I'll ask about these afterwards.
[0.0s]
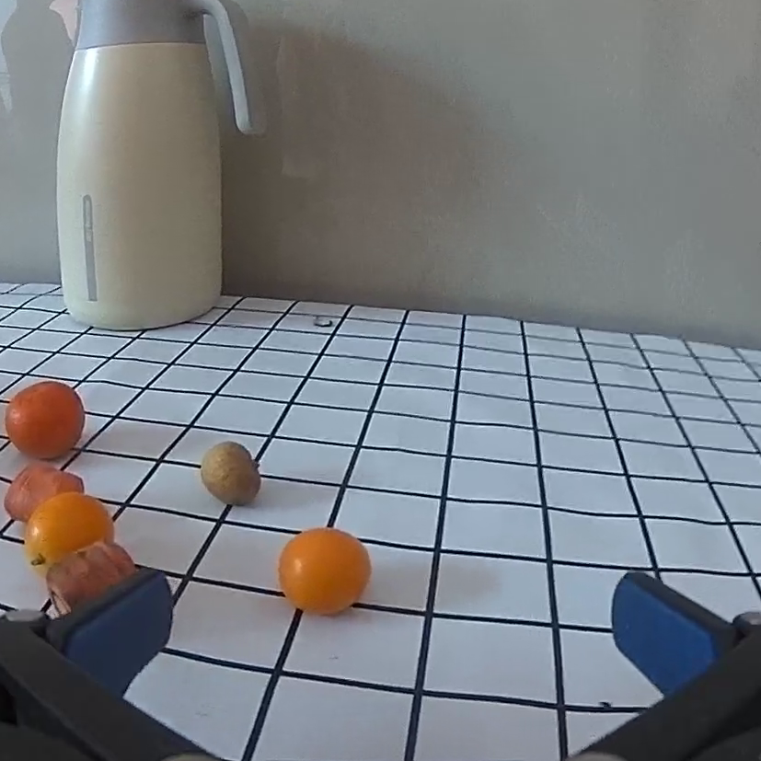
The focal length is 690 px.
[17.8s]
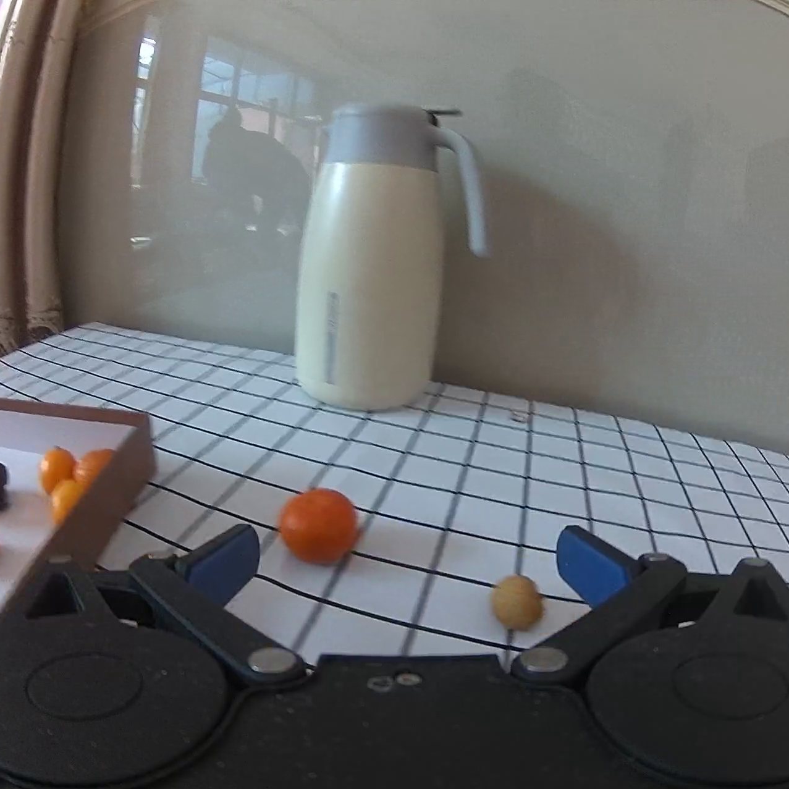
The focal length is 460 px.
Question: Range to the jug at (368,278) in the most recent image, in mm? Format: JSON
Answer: {"estimate_mm": 367}

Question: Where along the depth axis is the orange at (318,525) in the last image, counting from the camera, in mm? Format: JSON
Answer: {"estimate_mm": 230}

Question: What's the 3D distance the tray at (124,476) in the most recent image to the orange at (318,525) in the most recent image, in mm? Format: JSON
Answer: {"estimate_mm": 133}

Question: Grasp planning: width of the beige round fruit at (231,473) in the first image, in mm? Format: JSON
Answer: {"estimate_mm": 31}

